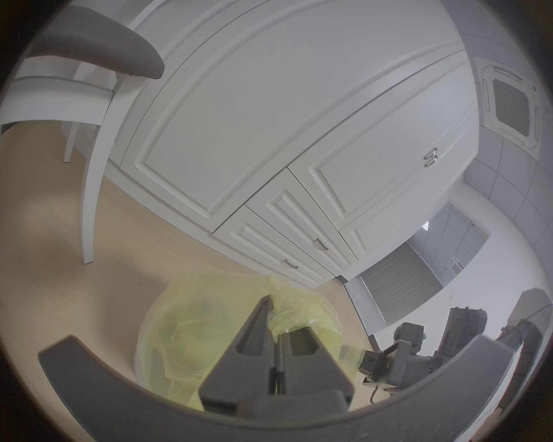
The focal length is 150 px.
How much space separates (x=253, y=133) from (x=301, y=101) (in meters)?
0.154

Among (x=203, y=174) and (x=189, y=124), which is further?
(x=203, y=174)

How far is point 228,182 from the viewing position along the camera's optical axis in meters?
0.433

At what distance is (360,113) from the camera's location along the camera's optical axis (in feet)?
1.153

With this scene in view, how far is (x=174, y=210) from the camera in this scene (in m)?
0.462

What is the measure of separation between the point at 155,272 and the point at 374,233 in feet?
3.164

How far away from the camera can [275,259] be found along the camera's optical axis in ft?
2.278

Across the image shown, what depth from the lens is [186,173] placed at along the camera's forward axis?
39.0 centimetres

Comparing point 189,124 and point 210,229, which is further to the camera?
point 210,229

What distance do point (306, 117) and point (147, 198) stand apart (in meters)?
0.562

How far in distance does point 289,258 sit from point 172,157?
2.027 ft

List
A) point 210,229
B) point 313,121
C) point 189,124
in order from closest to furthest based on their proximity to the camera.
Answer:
point 189,124, point 313,121, point 210,229

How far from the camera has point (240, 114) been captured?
12.76 inches

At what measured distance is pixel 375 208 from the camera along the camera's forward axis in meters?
0.605

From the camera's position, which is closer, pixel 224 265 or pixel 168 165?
pixel 168 165

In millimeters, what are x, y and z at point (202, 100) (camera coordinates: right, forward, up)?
(-181, 283, 301)

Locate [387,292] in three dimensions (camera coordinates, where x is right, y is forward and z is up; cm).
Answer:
(457.1, 486.4, -290.8)

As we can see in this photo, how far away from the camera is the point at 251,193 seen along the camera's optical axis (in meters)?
0.468

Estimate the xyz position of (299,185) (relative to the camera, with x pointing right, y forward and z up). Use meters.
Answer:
(0.078, 0.477, 0.119)

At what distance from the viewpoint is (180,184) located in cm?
40.6

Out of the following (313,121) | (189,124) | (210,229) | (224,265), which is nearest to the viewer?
(189,124)

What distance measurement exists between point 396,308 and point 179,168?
7.202m

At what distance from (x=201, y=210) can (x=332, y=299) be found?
1.535 metres
